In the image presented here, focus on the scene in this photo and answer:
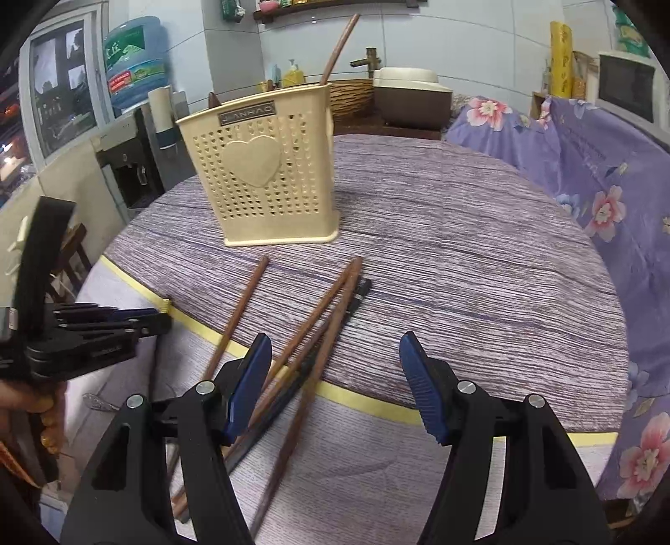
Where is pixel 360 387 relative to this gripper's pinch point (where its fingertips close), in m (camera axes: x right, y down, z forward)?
(0.015, 0.039, 0.025)

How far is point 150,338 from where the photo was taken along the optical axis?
19.3cm

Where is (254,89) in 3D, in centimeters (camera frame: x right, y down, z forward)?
(-37.5, -84.1, 93.6)

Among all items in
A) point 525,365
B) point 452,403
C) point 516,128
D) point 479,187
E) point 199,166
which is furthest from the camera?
point 516,128

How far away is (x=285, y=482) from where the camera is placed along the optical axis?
0.11 metres

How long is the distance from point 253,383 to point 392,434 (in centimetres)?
9.4

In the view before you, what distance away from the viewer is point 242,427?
7.0 cm

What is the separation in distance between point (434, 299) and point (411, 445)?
117 mm

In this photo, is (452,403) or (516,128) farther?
(516,128)

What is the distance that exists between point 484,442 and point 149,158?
106.1 centimetres

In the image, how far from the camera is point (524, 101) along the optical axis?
73.1 cm

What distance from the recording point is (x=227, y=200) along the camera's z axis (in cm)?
24.1

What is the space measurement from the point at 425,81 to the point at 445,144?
0.762 ft

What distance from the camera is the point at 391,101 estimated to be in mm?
590

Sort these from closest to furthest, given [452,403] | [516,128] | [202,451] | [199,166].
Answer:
[202,451]
[452,403]
[199,166]
[516,128]

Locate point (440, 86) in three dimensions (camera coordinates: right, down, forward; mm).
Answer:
(286, -501, 525)

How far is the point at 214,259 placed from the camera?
0.877 ft

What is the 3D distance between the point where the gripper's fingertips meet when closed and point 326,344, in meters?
0.05

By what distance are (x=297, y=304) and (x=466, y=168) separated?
0.37 m

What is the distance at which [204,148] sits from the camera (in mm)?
196

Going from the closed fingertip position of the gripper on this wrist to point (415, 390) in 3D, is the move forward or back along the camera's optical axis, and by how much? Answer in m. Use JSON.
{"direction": "back", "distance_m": 0.038}

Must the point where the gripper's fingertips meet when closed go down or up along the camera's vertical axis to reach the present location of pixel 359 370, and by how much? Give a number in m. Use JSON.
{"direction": "down", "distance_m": 0.030}

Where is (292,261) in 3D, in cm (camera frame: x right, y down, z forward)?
(-4.2, -0.9, 25.1)

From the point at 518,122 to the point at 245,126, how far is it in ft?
2.42

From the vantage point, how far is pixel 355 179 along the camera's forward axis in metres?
0.37

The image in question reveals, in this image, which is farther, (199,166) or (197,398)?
(199,166)

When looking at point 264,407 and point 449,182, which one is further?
point 449,182
